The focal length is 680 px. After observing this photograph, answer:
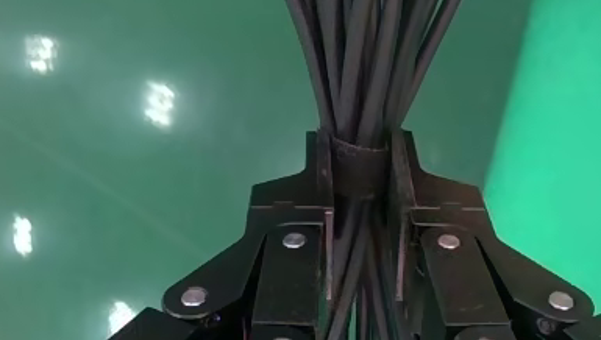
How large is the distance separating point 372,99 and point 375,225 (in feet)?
0.097

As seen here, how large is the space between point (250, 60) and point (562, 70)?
0.272 metres

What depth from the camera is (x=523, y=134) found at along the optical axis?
0.426 metres

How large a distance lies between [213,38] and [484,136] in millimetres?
280

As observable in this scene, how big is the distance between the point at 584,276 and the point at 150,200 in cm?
43.7

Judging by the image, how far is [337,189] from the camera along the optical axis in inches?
6.16

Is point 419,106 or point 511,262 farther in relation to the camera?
point 419,106

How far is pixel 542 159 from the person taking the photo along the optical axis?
421mm

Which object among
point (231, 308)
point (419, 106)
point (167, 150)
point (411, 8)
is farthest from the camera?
point (167, 150)

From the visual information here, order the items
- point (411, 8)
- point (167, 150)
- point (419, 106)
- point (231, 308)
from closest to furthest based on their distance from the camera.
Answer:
point (231, 308)
point (411, 8)
point (419, 106)
point (167, 150)

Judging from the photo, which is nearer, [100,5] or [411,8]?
[411,8]

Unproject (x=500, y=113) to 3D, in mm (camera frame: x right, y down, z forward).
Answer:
(129, -37, 434)

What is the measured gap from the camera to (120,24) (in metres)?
0.699

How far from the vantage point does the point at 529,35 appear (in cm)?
41.6

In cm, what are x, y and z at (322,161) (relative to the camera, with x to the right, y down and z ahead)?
(0.5, -0.2, 15.2)

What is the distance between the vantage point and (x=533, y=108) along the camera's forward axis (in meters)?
0.421

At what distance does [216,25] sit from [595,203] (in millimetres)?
358

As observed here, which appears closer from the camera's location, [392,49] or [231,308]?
[231,308]

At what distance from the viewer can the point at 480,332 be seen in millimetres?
98

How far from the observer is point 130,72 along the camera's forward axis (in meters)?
0.697

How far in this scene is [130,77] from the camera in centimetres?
69.8

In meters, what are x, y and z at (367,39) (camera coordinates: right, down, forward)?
(0.015, -0.029, 0.149)

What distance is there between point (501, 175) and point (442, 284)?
1.139ft
